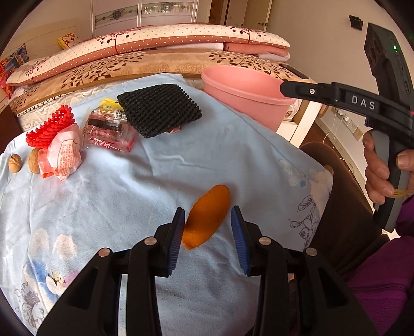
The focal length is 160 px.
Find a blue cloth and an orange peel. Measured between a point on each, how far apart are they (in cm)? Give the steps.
Blue cloth: at (181, 165), depth ~ 17.5 cm
Orange peel: at (207, 215), depth ~ 12.1 cm
Gap in the image plane ~ 5.0 cm
Depth gap = 17.5 - 12.1 = 5.4 cm
Distance = sqrt(gap in the image plane**2 + depth gap**2) = sqrt(5.0**2 + 5.4**2) = 7.4 cm
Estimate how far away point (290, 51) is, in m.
1.423
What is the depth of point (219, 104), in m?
0.251
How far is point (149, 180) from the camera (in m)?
0.155
